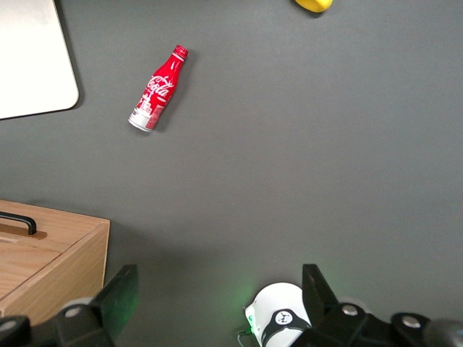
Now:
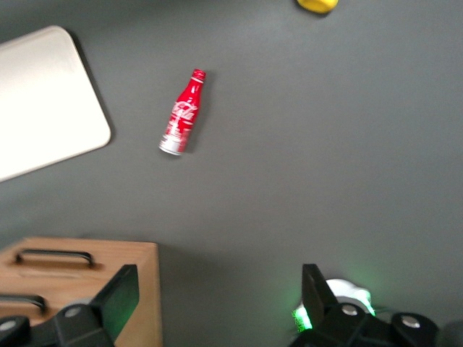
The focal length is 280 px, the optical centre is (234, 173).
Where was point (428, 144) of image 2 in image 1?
[397, 162]
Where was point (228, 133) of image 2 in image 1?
[203, 118]
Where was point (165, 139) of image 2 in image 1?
[135, 112]
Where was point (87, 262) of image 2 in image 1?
[26, 227]
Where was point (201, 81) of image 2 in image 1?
[182, 58]
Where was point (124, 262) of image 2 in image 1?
[70, 234]
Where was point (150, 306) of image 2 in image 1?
[93, 285]
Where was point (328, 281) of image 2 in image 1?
[280, 284]
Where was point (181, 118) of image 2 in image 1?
[154, 94]
